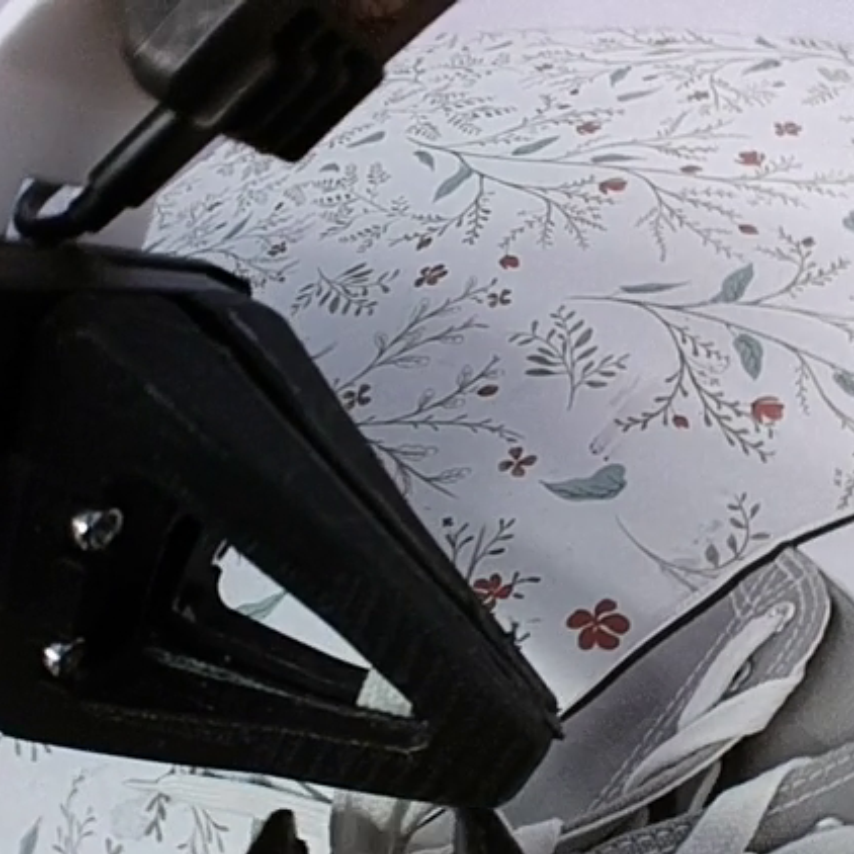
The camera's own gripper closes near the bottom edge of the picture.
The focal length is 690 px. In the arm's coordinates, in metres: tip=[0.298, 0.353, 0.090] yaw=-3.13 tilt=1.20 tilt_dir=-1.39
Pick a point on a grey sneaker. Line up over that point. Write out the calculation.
Grey sneaker: pixel (794, 757)
Going straight down, the gripper lands at: (411, 847)
Error right in the picture ≈ 0.066 m
Error up in the picture ≈ 0.005 m
Picture right, in the arm's axes = (cos(yaw), sin(yaw)) = (cos(-3.13), sin(-3.13)) = (-1.000, -0.012)
Picture up, in the arm's axes = (-sin(yaw), cos(yaw)) = (0.012, -1.000)
Move = error right × picture right + error up × picture up = 0.066 × (-1.000, -0.012) + 0.005 × (0.012, -1.000) = (-0.066, -0.006) m
New position = tip + move = (0.298, 0.353) + (-0.066, -0.006) = (0.232, 0.347) m
Length of the move = √((-0.066)² + (-0.006)²) = 0.066 m
Lined up to begin with (within 0.02 m)? 0.066 ≥ 0.02, so no
